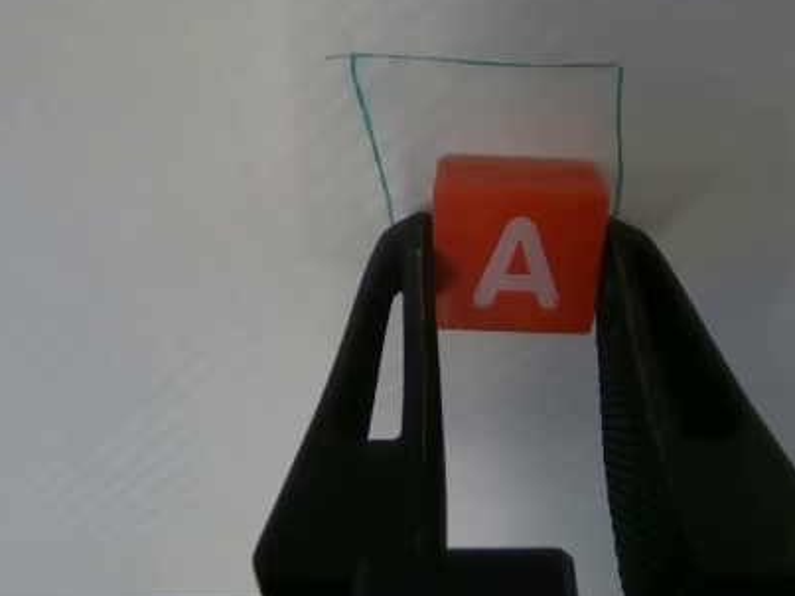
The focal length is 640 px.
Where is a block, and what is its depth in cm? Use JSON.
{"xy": [517, 206], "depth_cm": 10.6}
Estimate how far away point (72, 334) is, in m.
0.146
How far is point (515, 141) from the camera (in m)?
0.119
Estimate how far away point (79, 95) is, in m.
0.122
